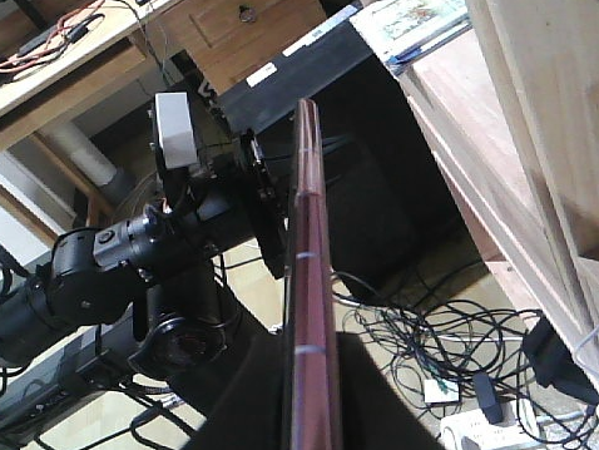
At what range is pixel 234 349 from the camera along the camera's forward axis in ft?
1.656

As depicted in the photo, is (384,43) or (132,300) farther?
(384,43)

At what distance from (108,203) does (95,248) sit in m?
2.254

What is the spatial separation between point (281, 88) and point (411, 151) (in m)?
0.329

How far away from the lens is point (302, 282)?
0.110 meters

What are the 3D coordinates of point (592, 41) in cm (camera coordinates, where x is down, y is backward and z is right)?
(-11.1, -37.6, 17.8)

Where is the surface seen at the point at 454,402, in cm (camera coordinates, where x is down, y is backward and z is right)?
(37.1, -128.7, 32.3)

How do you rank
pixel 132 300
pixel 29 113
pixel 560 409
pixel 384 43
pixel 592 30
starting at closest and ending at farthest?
pixel 592 30 → pixel 132 300 → pixel 384 43 → pixel 560 409 → pixel 29 113

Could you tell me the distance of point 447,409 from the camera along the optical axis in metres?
1.290

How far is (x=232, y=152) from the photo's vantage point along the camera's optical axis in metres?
0.457

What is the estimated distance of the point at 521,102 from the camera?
15.97 inches

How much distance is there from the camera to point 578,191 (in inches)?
17.75

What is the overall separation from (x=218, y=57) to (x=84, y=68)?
1.233 ft

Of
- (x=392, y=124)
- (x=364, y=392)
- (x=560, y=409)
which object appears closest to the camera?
(x=364, y=392)

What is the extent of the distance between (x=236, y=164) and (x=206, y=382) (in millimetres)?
189

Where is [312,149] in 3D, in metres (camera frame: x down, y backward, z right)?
(-0.020, -0.163, 0.004)

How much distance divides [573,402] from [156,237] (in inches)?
39.41

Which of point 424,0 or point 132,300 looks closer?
point 132,300

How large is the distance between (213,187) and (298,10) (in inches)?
56.84

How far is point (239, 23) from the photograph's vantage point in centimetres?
174.3

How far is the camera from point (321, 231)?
12.4 cm

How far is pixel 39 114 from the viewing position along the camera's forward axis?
1772mm

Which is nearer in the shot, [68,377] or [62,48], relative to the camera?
[68,377]
